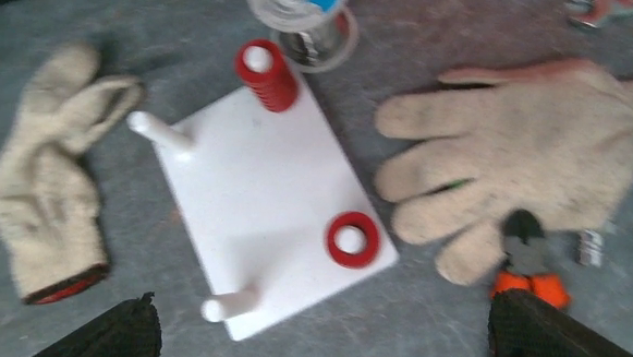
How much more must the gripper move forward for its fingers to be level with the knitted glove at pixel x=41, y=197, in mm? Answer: 192
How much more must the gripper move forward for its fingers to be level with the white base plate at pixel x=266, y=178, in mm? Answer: 188
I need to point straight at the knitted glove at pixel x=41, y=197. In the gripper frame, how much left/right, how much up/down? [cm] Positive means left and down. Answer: (20, 8)
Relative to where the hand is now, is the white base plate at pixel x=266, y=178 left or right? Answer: left
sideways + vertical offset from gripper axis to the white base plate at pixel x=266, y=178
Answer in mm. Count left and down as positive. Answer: (34, 64)
